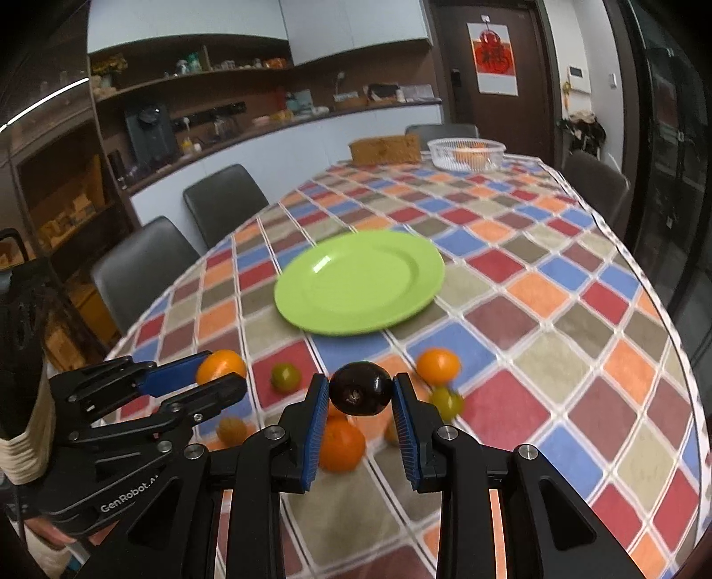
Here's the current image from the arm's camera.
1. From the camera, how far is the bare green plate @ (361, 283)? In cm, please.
Approx. 35.2cm.
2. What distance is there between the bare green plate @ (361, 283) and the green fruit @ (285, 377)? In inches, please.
Approx. 6.4in.
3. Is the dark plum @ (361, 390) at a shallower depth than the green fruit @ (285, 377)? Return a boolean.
True
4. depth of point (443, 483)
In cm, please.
Approx. 6.2cm.
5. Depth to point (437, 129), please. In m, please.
Approx. 1.060m.
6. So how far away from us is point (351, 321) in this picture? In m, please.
Approx. 0.284m.
